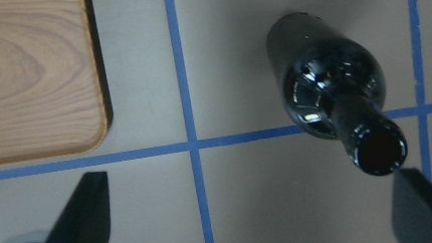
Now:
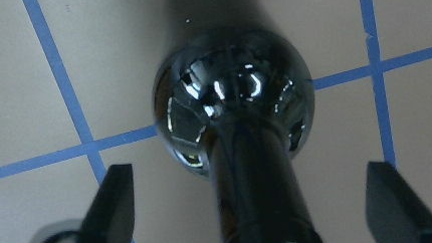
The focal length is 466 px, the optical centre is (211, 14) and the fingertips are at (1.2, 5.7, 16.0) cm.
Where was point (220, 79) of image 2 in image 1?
[329, 69]
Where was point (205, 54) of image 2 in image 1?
[317, 55]
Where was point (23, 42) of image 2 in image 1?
[161, 56]
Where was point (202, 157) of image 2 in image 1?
[320, 114]
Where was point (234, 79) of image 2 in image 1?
[338, 70]
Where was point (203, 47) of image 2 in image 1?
[315, 52]
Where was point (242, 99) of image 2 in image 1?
[343, 81]
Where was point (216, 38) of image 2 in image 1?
[324, 47]
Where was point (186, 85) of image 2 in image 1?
[305, 74]
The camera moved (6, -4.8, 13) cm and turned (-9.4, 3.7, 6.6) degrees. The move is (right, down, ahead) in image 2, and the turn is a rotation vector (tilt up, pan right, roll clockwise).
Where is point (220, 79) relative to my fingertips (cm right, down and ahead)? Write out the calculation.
Same point in image 1: (329, 69)
Lens distortion: small
Without the rotation = (329, 69) rotated by (9.4, -3.7, -6.6) degrees = (298, -20)
Parallax in y = -20 - 79 = -99 px
Pixels from centre = -20 - 14 = -34 px
Depth = (focal length × move down - pixels from centre × move ahead) / parallax = (466 × (-4.8) - (-34) × 13) / (-99) = (-2236.8 - (-442)) / (-99) = -1794.8 / (-99) = 18.1 cm
Right of the camera = (x - centre x) × depth / focal length = (220 - 211) × 18.1 / 466 = 0.3 cm
Down from the camera = (y - centre y) × depth / focal length = (79 - 14) × 18.1 / 466 = 2.5 cm
Offset = (right, down, depth) - fingertips = (0.3, 2.5, 18.1) - (1.2, 5.7, 16.0) = (-0.9, -3.2, 2.1) cm
Would the fingertips close on that exact spot? no
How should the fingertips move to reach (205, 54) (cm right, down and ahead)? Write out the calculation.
Same point in image 1: (317, 55)
Lens distortion: small
Without the rotation = (317, 55) rotated by (9.4, -3.7, -6.6) degrees = (285, -32)
Parallax in y = -32 - 54 = -86 px
Pixels from centre = -32 - 14 = -46 px
Depth = (focal length × move down - pixels from centre × move ahead) / parallax = (466 × (-4.8) - (-46) × 13) / (-86) = (-2236.8 - (-598)) / (-86) = -1638.8 / (-86) = 19.1 cm
Right of the camera = (x - centre x) × depth / focal length = (205 - 211) × 19.1 / 466 = -0.2 cm
Down from the camera = (y - centre y) × depth / focal length = (54 - 14) × 19.1 / 466 = 1.6 cm
Offset = (right, down, depth) - fingertips = (-0.2, 1.6, 19.1) - (1.2, 5.7, 16.0) = (-1.4, -4.1, 3.1) cm
Would the fingertips close on that exact spot? no
